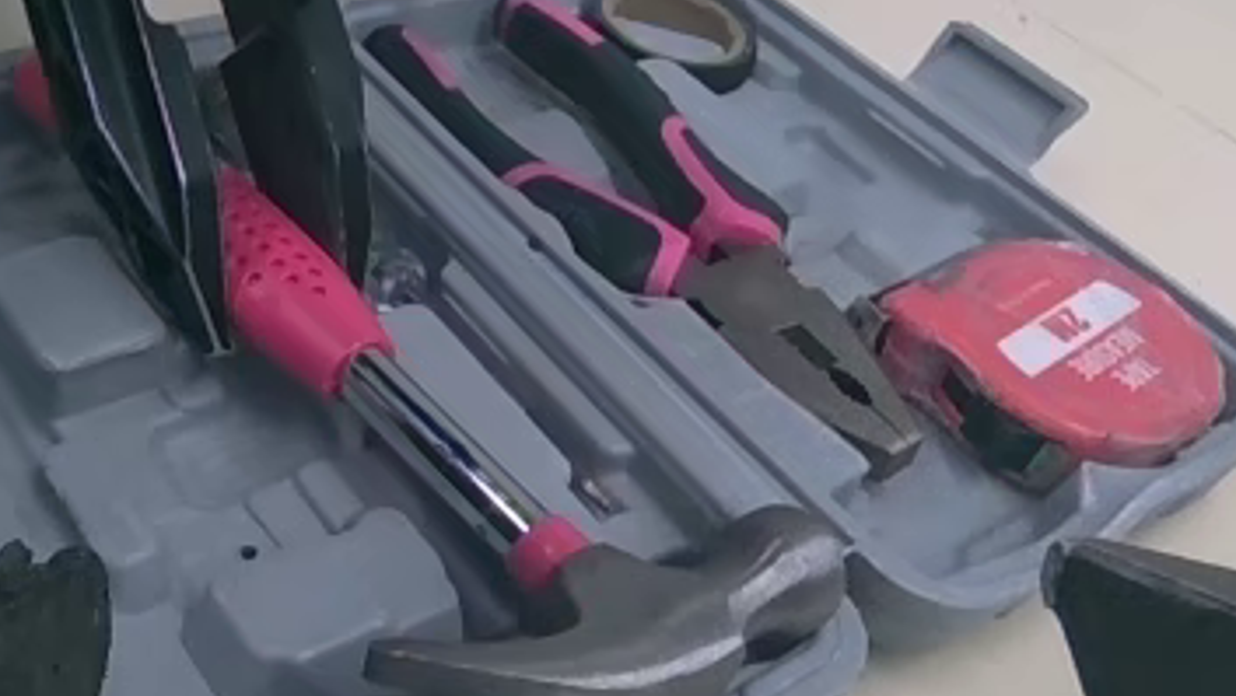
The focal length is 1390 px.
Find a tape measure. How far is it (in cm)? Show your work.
Location: (1045, 351)
Endpoints: (946, 265), (1168, 459)
Size in the image = √((1168 − 946)² + (459 − 265)²) = 295 px
True size ≈ 5.8 cm
Depth = focal length × true size / size in the image = 1390 × 5.8 / 295 = 27.3 cm
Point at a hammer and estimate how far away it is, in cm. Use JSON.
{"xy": [635, 648], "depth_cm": 19.2}
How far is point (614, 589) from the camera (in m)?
0.20
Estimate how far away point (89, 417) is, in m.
0.23
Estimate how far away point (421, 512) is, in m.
0.23
